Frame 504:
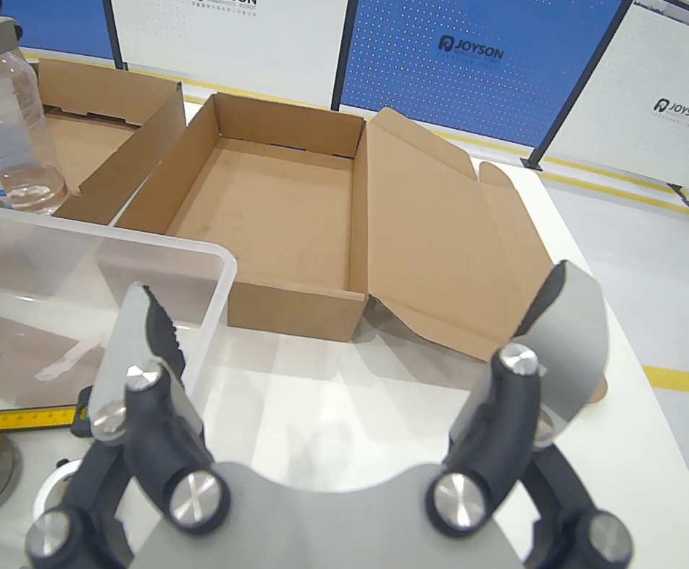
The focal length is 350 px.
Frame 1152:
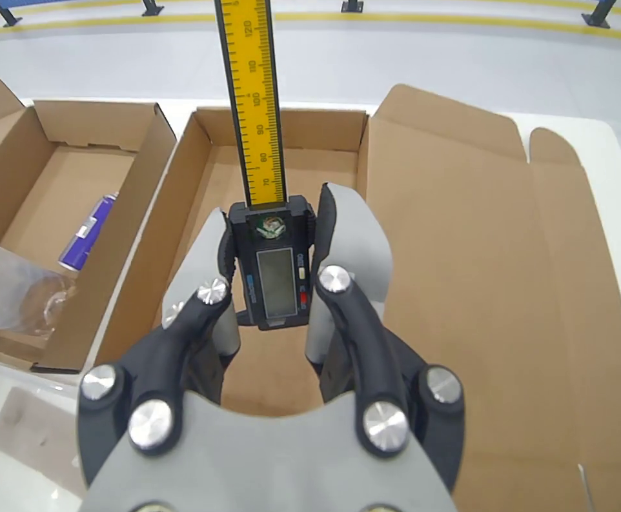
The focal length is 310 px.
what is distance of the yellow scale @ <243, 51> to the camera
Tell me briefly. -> Looks like 0.089 m.
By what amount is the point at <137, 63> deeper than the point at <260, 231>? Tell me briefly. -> It's 1.634 m farther away.
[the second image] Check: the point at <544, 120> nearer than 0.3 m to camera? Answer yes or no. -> No.
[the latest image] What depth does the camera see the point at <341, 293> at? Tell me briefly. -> About 0.087 m.
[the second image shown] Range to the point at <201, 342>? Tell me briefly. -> Maybe 0.080 m.
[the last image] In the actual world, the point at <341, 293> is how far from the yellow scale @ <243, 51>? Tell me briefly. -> About 0.081 m apart.
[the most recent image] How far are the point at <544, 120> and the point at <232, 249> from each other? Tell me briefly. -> Looks like 0.470 m.
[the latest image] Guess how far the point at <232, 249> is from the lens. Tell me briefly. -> It's about 0.115 m away.
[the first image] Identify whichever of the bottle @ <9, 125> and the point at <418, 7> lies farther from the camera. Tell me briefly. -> The point at <418, 7> is the more distant one.
